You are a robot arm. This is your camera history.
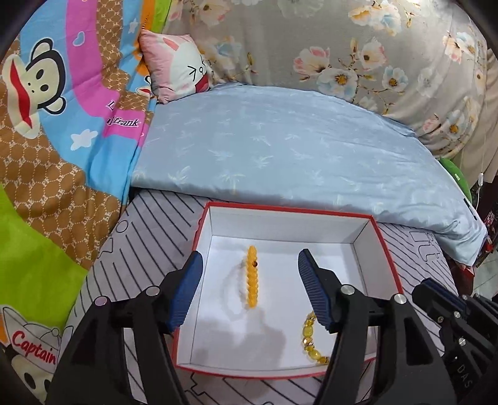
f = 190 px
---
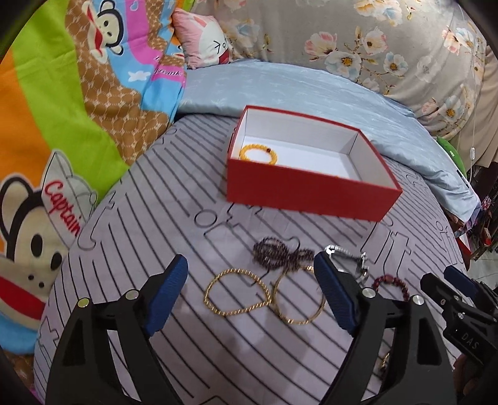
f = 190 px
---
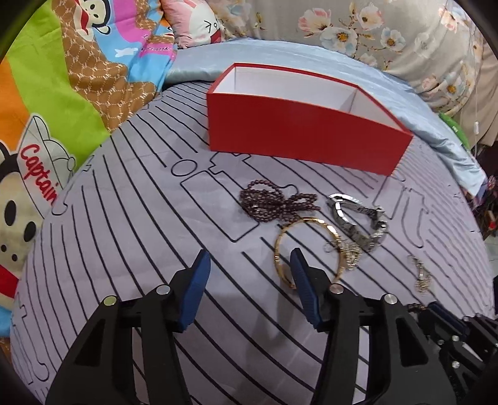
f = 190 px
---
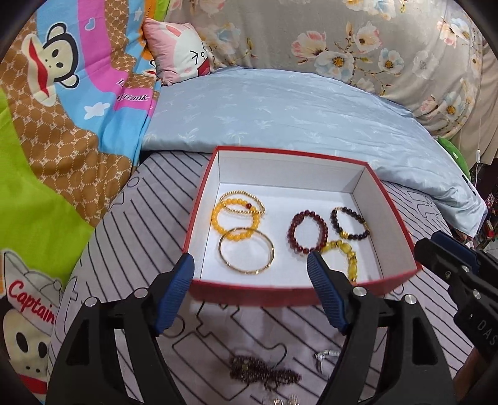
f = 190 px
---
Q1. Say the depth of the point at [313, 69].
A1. 807 millimeters.

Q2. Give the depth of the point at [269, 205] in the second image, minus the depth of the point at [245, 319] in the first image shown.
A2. 50 millimeters.

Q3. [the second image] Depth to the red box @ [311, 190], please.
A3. 206 millimeters.

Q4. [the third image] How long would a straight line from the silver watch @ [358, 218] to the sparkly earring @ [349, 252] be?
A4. 39 millimeters.

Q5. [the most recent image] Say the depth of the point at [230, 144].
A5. 310 millimeters.

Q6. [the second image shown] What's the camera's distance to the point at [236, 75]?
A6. 595 millimeters.

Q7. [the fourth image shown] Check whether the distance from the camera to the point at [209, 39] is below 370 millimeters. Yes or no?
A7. No.

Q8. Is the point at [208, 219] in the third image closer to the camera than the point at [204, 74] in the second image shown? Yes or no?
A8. Yes.

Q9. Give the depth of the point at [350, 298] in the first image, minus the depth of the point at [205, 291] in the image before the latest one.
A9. -45 millimeters.

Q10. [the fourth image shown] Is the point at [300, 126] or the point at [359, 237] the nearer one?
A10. The point at [359, 237].

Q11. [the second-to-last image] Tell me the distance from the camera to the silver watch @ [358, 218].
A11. 154 millimeters.

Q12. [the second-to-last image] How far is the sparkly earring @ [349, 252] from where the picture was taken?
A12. 133 millimeters.

